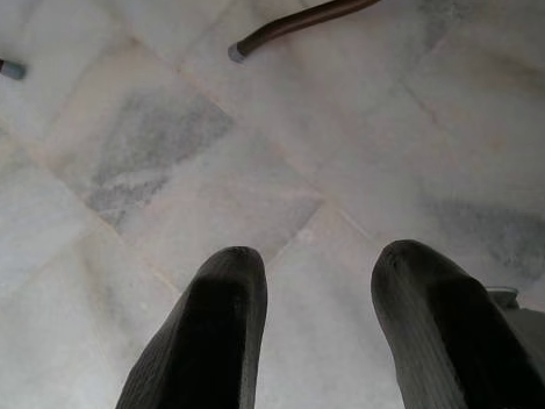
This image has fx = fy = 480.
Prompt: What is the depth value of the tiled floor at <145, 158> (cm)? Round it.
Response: 73

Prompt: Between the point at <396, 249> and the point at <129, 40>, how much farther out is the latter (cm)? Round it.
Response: 69

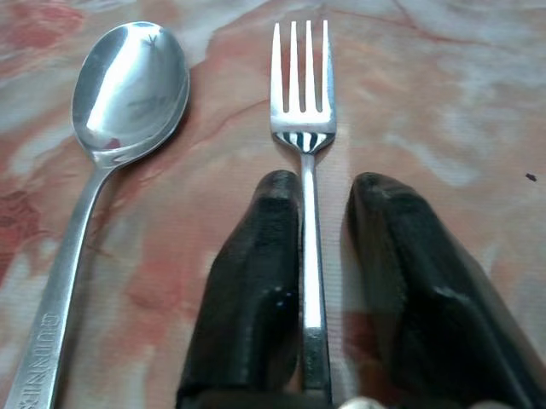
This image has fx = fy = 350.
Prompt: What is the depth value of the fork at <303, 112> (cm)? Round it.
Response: 13

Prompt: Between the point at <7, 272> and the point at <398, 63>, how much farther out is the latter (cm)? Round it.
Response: 5

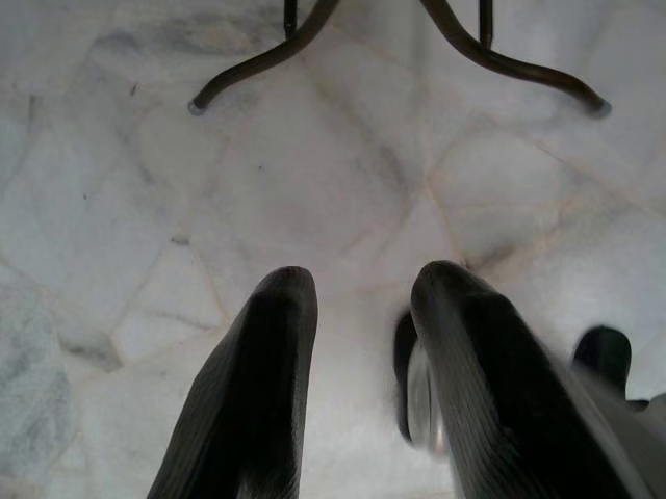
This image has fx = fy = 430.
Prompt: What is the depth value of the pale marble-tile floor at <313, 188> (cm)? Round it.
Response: 66

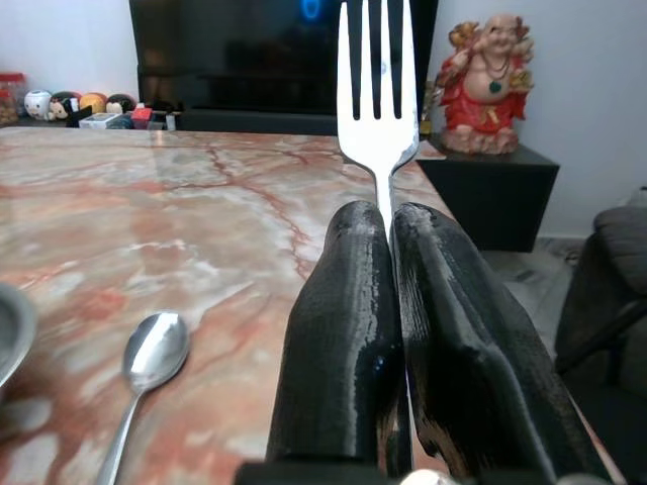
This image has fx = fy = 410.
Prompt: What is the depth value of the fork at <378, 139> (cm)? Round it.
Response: 11

